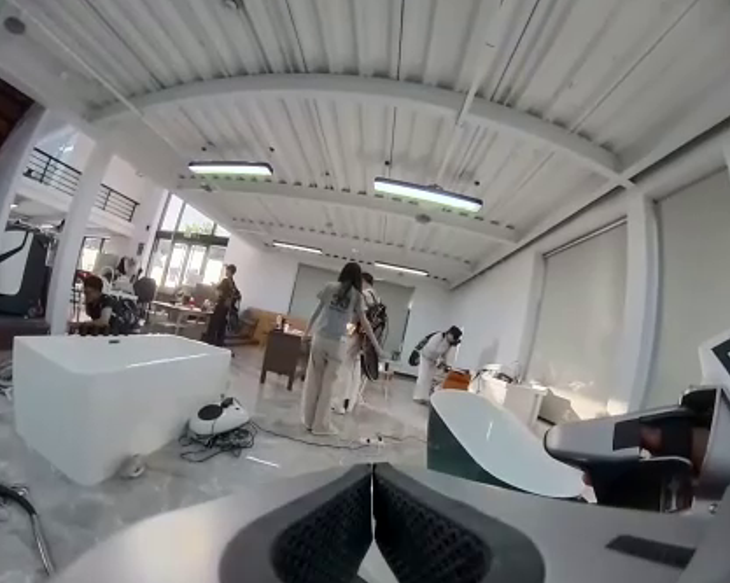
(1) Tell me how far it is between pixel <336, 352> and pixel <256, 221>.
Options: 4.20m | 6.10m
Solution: 4.20m
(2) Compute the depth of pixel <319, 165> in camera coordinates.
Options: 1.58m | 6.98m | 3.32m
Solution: 3.32m
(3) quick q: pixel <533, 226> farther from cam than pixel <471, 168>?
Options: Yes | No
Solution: Yes
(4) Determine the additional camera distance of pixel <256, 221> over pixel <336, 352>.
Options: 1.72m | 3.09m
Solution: 3.09m
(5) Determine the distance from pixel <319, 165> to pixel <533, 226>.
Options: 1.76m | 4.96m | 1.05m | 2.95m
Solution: 2.95m
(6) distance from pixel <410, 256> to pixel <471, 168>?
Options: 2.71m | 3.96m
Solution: 2.71m
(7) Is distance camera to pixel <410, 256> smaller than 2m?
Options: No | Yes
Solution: No
